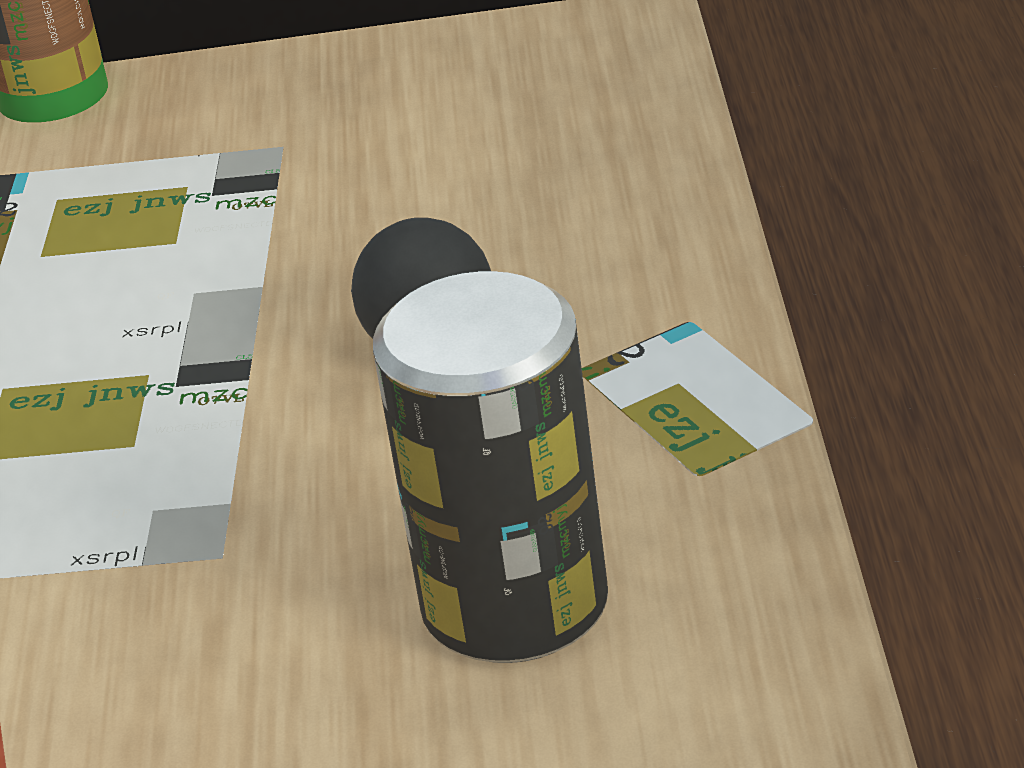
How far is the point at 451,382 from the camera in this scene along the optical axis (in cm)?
75.0

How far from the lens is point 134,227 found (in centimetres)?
108.0

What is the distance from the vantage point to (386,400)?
2.537ft

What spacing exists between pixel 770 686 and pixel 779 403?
0.15 meters

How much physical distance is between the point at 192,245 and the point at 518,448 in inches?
13.42

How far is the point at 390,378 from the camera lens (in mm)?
761

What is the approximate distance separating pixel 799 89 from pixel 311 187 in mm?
1584

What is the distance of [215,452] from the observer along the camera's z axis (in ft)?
3.07

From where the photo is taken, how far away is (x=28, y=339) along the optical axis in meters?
1.02

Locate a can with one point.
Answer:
(493, 464)

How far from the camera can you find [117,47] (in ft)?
4.88

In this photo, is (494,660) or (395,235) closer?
(494,660)

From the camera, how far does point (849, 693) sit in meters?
0.79

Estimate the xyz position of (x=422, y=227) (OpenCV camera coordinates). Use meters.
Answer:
(-0.035, -0.062, 0.946)

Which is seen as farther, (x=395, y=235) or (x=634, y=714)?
(x=395, y=235)

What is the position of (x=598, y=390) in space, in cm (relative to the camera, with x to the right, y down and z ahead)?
(3.4, 0.3, 94.1)

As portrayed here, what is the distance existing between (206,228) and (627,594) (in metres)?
0.32
